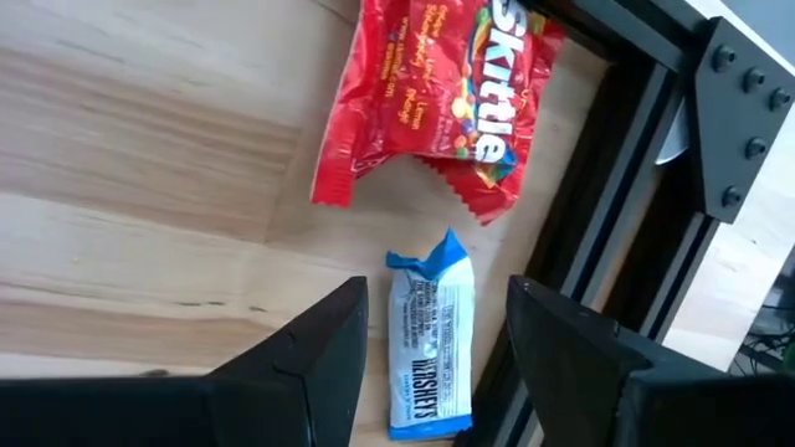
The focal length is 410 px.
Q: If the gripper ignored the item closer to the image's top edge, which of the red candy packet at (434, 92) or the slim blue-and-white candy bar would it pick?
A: the slim blue-and-white candy bar
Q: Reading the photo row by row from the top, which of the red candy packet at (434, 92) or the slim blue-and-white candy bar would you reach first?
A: the red candy packet
